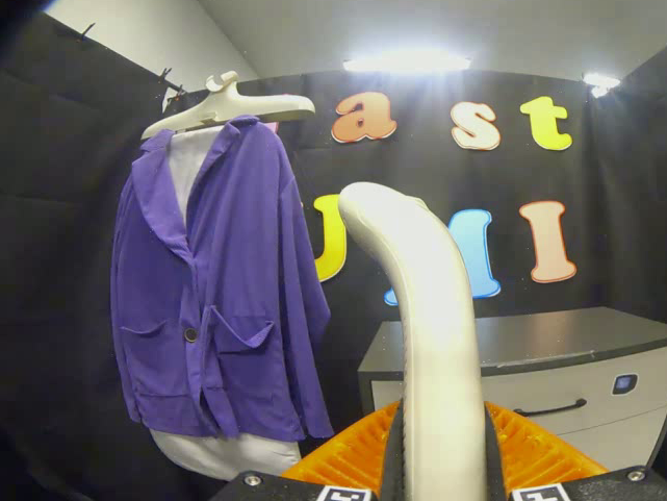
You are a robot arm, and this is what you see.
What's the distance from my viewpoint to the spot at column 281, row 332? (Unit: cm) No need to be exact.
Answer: 48 cm.
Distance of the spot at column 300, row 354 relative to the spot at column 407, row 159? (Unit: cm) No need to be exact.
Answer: 82 cm.
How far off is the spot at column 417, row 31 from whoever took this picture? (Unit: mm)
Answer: 2286 mm.
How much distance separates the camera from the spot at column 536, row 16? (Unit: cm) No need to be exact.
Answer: 171 cm.
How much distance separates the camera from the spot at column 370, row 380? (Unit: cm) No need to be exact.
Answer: 40 cm.
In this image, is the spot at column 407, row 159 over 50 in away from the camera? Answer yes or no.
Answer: No.
